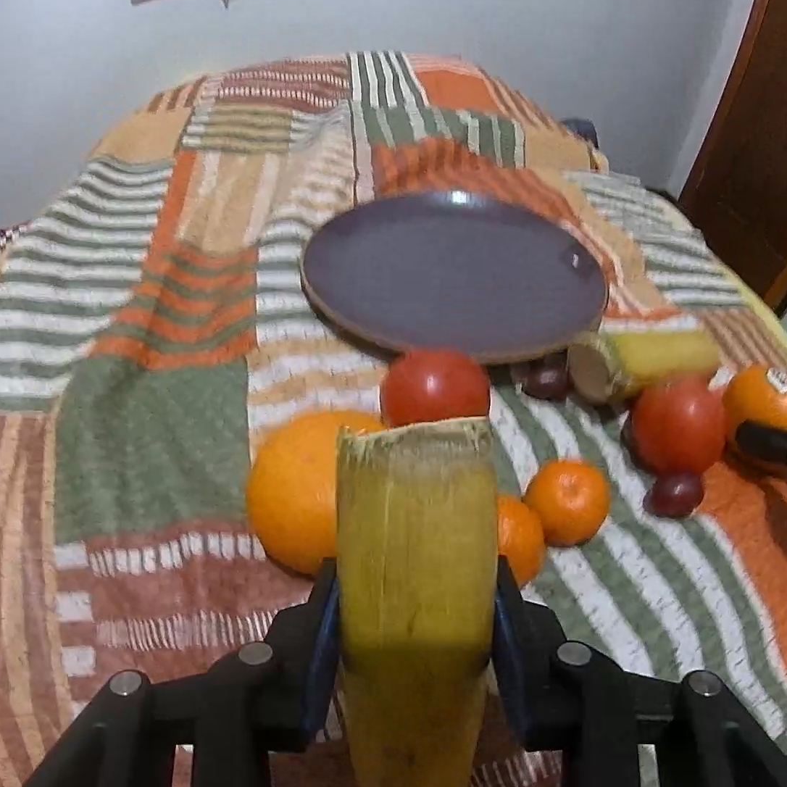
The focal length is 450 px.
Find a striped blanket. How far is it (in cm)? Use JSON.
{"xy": [111, 369], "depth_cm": 18.8}
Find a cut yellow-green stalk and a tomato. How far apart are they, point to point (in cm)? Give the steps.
Cut yellow-green stalk: at (417, 490), depth ~ 8.5 cm
Tomato: at (425, 385), depth ~ 17.3 cm
Difference in the image plane ~ 3.4 cm
Depth difference = 17.3 - 8.5 = 8.8 cm
Straight-line distance = sqrt(difference in the image plane**2 + depth difference**2) = sqrt(3.4**2 + 8.8**2) = 9.4 cm
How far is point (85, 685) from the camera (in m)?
0.127
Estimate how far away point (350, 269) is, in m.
0.254
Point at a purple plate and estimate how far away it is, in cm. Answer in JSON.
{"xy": [474, 274], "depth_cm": 26.6}
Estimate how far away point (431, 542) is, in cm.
8.6
